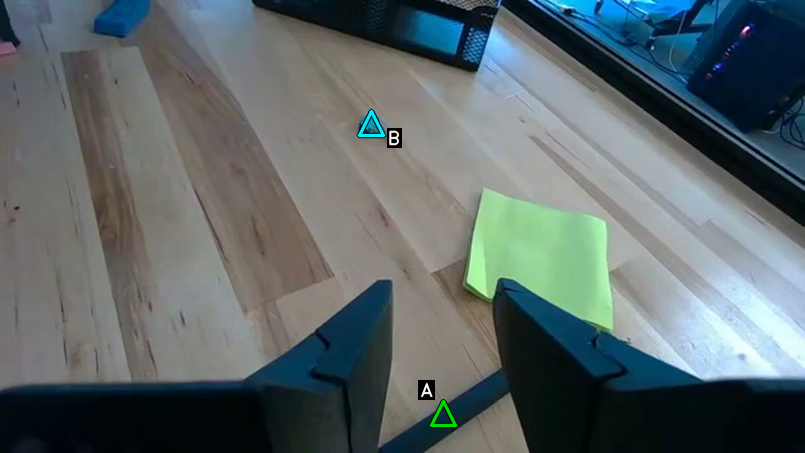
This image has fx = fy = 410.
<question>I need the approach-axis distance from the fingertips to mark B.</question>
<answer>approximately 7.1 in</answer>
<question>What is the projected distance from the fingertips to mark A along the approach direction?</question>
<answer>approximately 1.2 in</answer>
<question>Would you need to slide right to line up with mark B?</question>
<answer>no</answer>
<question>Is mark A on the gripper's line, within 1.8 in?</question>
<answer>no</answer>
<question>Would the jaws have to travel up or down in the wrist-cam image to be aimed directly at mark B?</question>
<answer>up</answer>
